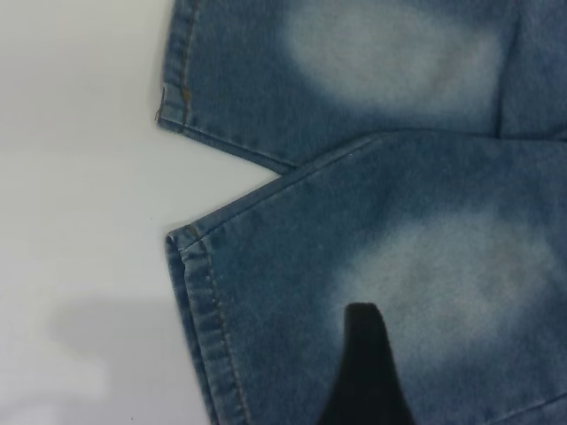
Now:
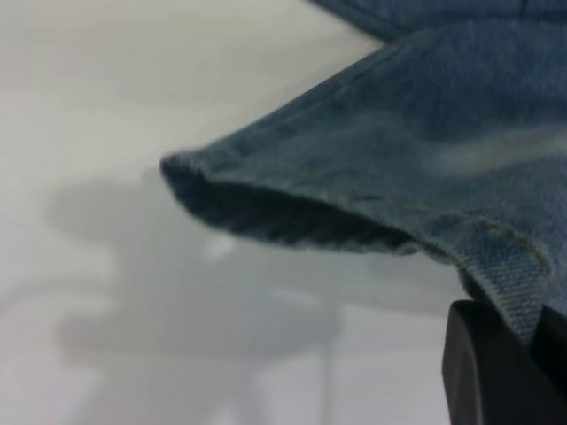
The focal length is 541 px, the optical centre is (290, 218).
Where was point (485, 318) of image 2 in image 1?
on the gripper
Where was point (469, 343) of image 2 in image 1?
on the gripper
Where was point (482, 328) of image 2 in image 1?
on the gripper
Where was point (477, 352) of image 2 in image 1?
on the gripper
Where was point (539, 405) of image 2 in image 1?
on the gripper
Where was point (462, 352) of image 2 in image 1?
on the gripper
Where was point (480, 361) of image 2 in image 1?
on the gripper
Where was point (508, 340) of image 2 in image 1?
on the gripper
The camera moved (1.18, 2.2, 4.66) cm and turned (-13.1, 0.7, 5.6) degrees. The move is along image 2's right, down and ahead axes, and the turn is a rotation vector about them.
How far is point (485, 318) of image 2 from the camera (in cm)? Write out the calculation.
In image 1: it moves with the camera, so can't triangulate
Depth by eye ≈ 11.6 cm
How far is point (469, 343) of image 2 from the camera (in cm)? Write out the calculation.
In image 1: it moves with the camera, so can't triangulate
Depth by eye ≈ 10.6 cm
